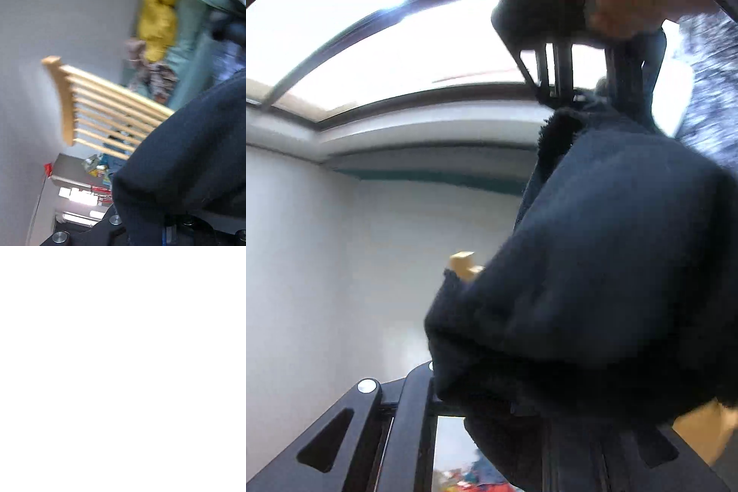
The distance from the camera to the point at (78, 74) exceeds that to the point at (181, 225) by 16 inches.
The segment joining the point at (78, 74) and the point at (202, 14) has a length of 24 inches.
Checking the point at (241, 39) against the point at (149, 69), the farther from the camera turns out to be the point at (149, 69).
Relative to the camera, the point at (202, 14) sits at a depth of 26 inches.
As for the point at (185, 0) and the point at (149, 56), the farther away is the point at (149, 56).
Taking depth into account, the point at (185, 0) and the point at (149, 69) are 20 inches apart.
